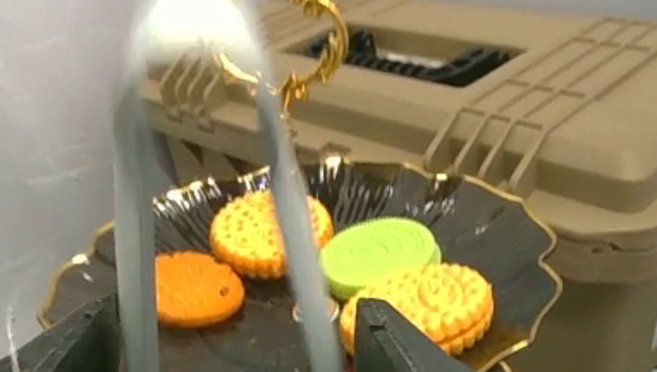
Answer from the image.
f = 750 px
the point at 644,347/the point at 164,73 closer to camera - the point at 644,347
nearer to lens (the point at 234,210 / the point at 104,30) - the point at 234,210
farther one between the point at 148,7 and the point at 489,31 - the point at 148,7
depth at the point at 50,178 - 62.0 cm
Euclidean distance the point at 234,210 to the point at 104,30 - 38.5 cm
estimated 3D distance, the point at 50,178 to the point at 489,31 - 37.2 cm
